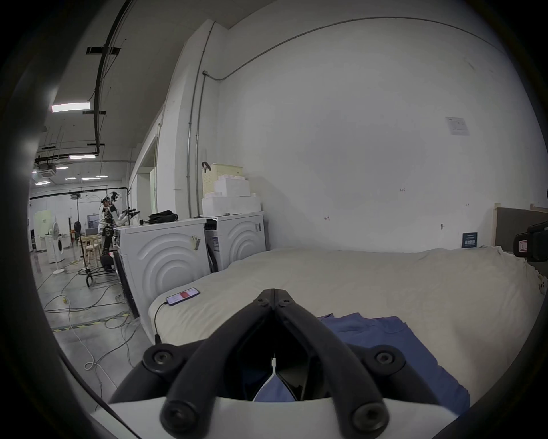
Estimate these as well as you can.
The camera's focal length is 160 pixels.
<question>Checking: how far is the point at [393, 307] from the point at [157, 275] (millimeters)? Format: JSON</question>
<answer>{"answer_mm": 1105}</answer>
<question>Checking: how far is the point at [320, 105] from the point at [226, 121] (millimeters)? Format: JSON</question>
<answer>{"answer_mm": 1379}</answer>
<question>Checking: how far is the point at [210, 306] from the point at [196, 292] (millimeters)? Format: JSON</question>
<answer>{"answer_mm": 154}</answer>
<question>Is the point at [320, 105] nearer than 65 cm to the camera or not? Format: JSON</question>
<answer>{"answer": false}</answer>
